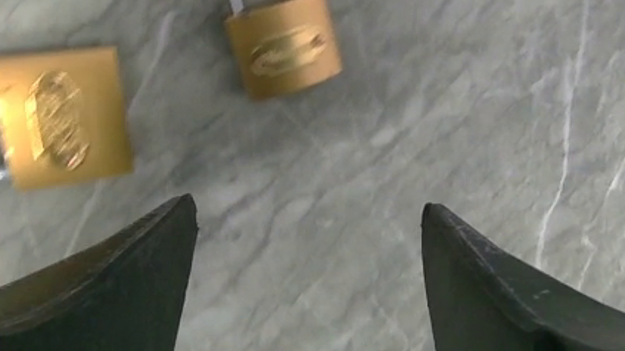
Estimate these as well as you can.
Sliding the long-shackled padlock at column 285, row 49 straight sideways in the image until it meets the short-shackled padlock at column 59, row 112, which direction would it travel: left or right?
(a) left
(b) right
a
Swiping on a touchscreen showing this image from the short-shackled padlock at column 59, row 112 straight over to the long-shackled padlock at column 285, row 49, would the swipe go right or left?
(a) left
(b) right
b
